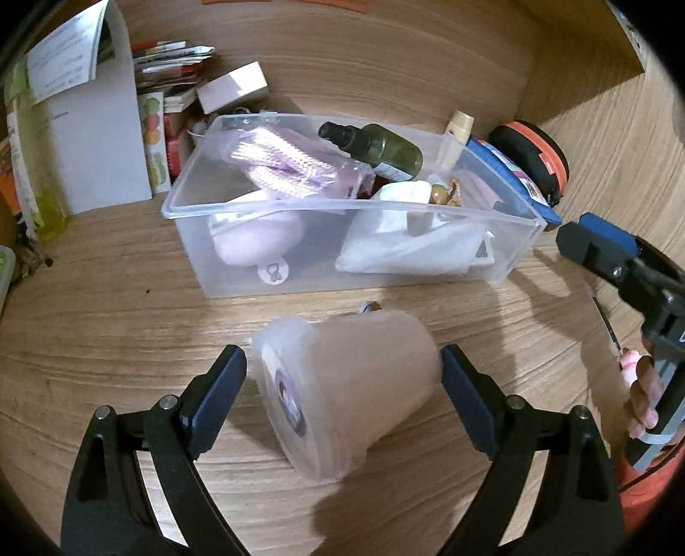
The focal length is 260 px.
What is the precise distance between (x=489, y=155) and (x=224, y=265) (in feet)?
1.222

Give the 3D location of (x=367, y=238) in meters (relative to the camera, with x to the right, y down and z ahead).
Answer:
(0.014, -0.022, 0.145)

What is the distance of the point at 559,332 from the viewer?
19.2 centimetres

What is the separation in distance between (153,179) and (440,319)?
0.295m

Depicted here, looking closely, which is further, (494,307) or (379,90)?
(379,90)

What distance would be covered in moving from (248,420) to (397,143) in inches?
8.50

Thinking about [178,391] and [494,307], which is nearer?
[178,391]

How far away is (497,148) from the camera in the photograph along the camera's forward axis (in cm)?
33.8

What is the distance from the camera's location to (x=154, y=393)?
107mm

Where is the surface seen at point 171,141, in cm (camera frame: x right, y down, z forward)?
(-16.7, -13.3, 19.2)

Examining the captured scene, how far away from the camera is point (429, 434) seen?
123 mm

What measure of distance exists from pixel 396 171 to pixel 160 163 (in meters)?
0.227

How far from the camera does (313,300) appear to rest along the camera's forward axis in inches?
6.76

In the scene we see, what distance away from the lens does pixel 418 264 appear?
176 millimetres

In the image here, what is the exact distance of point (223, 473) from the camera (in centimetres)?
9.2

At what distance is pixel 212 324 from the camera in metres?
0.145

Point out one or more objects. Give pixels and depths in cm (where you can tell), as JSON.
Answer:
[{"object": "clear bin", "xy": [343, 208]}, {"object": "translucent plastic cup", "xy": [343, 385], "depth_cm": 8.2}, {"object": "dark green spray bottle", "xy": [377, 148], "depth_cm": 18.1}, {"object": "white folder", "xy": [99, 141]}]

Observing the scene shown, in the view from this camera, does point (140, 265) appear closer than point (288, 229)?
No
